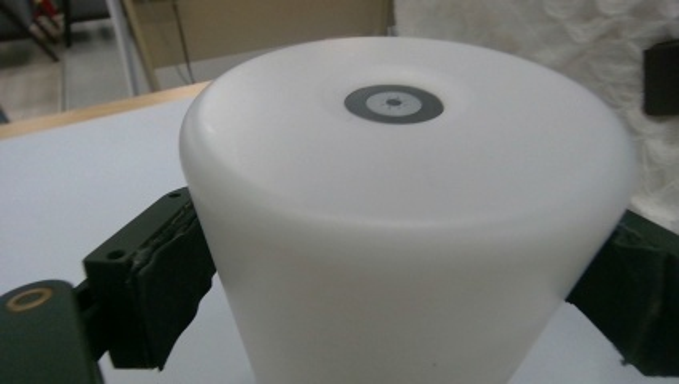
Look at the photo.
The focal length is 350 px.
The spot at pixel (63, 100) and the cylinder seen at (401, 240) are 249 cm apart.
Of the spot at pixel (124, 140) and the cylinder seen at (401, 240), the more distant from the viewpoint is the spot at pixel (124, 140).
Measured from the camera, the closer of the spot at pixel (63, 100) and the spot at pixel (47, 23) is the spot at pixel (63, 100).
The extra depth of the spot at pixel (58, 205) over the spot at pixel (628, 66) is 11 cm.
